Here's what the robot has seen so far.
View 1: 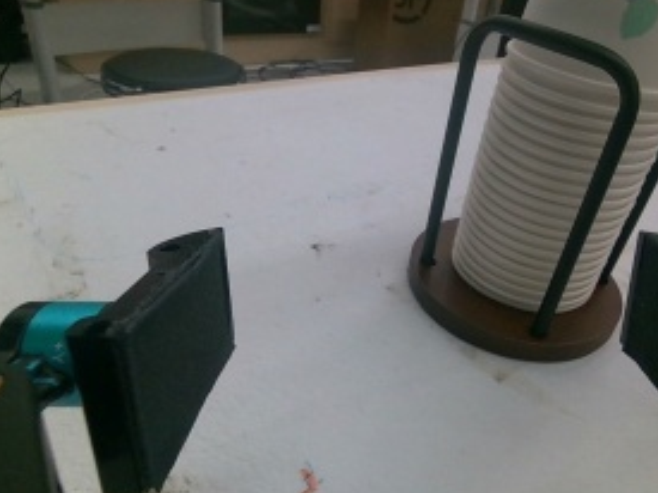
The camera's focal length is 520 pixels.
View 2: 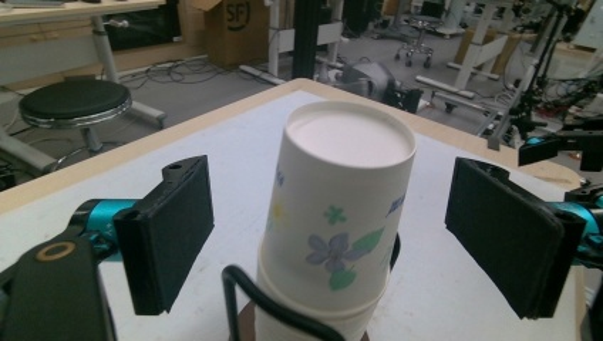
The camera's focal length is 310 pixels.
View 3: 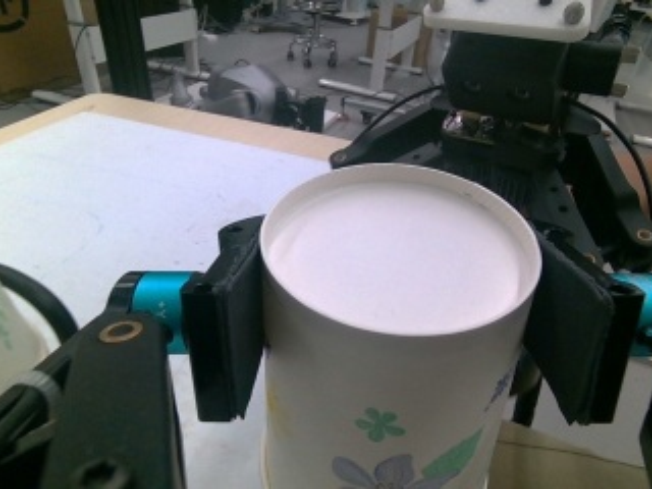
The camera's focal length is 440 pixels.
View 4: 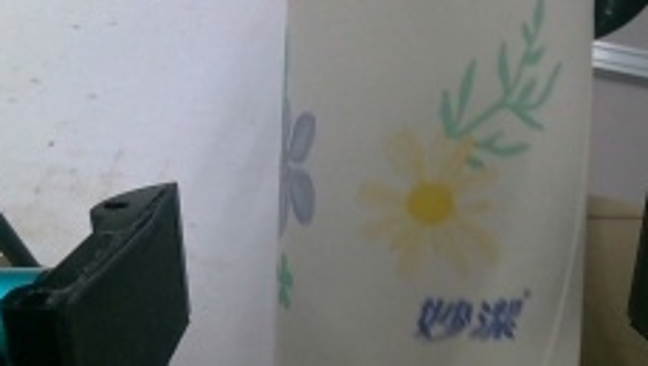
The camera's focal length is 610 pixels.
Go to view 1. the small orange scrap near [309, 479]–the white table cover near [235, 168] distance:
23.1 cm.
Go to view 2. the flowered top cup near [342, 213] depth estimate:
11.9 cm.
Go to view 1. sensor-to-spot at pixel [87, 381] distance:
7.0 cm.
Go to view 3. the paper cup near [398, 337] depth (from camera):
7.2 cm.
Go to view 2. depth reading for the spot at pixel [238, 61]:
252.8 cm.
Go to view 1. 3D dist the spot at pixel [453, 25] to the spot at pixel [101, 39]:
166.1 cm.
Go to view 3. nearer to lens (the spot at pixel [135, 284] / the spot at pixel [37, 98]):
The spot at pixel [135, 284].
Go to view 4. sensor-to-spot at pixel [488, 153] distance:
9.1 cm.
